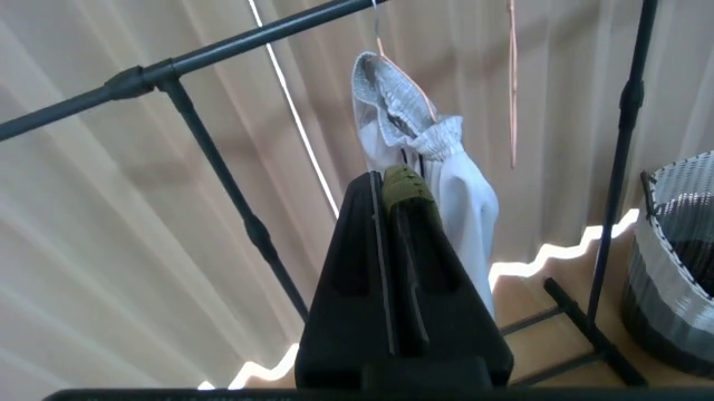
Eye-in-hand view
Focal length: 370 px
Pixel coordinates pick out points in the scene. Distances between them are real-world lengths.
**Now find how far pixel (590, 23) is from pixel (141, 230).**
~106.4 cm

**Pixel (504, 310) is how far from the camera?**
~117.4 cm

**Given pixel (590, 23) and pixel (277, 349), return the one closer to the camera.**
pixel (590, 23)

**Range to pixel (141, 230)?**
~77.5 cm

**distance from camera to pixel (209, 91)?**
~65.9 cm

